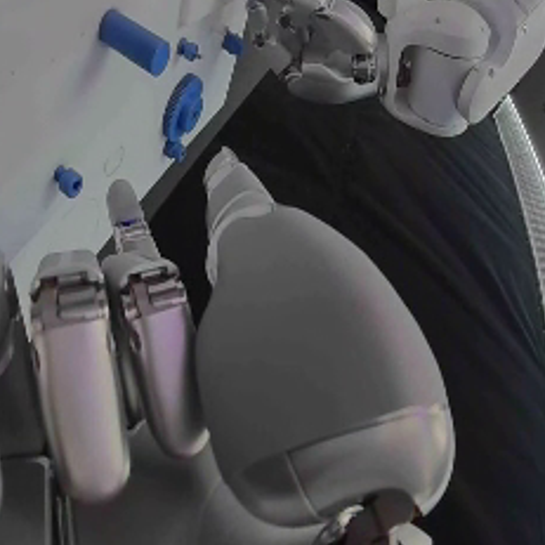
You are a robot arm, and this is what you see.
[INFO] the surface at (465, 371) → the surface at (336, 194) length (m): 0.746
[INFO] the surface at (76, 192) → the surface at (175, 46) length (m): 0.143
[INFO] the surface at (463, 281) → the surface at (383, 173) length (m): 0.529
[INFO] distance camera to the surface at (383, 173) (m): 1.312
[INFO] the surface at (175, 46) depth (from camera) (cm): 22.8
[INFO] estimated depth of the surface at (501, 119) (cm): 253.4
